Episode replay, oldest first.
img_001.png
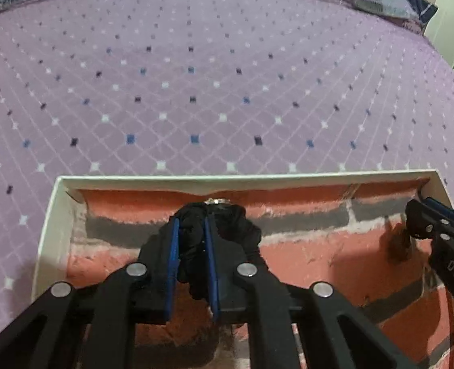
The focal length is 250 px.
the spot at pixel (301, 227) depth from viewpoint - 172 millimeters
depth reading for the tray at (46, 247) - 104 millimeters
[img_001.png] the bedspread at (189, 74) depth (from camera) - 244 millimeters
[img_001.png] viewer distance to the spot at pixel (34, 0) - 399 millimeters
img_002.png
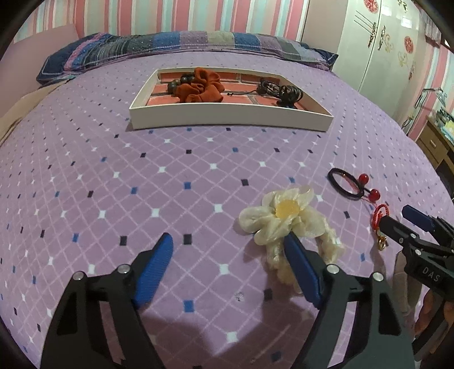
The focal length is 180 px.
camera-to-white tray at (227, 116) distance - 227 millimeters
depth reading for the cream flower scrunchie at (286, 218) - 115 millimeters
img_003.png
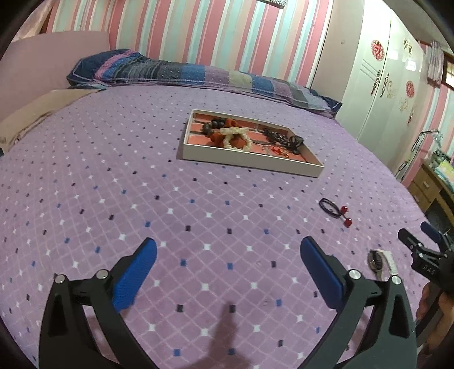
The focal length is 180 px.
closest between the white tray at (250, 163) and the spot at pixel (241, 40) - the white tray at (250, 163)
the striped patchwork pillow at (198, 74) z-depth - 964 millimeters
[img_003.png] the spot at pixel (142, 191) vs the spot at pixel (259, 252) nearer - the spot at pixel (259, 252)
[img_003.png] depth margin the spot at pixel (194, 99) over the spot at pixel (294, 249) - 497 millimeters
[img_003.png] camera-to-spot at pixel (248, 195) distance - 285 millimeters
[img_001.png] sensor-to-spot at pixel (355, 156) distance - 220 millimeters
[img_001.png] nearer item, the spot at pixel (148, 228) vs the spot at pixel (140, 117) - the spot at pixel (148, 228)
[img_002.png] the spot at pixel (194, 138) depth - 206 millimeters
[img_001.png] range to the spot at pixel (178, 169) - 180 millimeters
